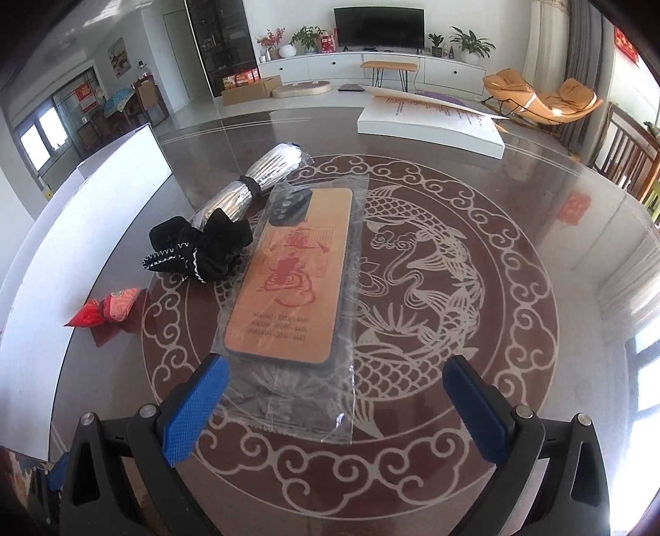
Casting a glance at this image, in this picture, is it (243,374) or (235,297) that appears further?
(235,297)

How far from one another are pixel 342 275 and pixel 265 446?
0.403 ft

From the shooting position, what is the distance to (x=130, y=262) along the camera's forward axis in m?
0.22

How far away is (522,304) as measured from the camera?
0.15 meters

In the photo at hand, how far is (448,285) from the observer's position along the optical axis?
0.17m

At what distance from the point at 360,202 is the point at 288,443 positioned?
201 mm

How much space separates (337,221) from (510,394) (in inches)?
7.03

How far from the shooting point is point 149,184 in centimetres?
28.6

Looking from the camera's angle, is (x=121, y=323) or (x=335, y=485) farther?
(x=121, y=323)

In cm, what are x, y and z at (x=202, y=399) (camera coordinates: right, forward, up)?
(-5.0, 8.0, -4.4)

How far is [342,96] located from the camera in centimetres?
190.7

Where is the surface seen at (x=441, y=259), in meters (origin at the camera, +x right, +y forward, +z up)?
(0.083, 0.183, 0.018)

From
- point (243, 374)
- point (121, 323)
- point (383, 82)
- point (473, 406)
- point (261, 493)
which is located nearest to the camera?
point (473, 406)

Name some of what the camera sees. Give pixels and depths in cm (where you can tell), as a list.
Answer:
- clear plastic bag [289,285]
- flat white box [429,120]: 27.5 cm
- table [536,371]: 12.6 cm
- red tied packet [105,311]
- silver tied packet [258,178]: 22.3 cm
- black scrunchie [202,252]: 16.8 cm

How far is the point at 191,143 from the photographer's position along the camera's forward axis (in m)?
0.39

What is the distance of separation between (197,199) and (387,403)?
0.29 metres

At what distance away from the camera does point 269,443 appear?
125 millimetres

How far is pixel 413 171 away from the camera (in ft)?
0.81
